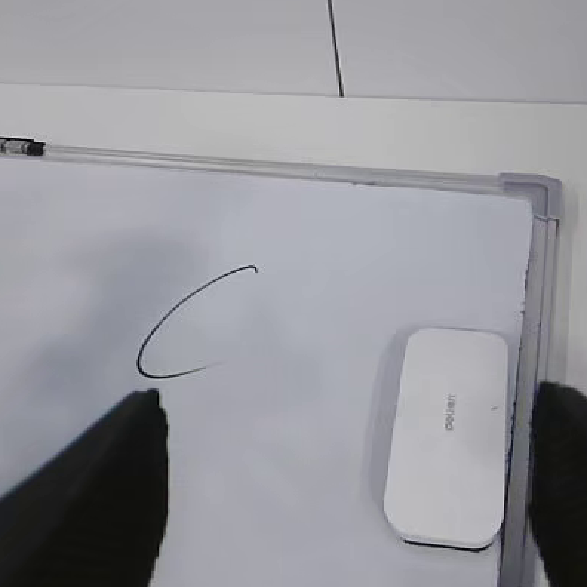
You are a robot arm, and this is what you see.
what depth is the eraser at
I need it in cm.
41.4 cm
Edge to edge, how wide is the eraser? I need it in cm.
6.5 cm
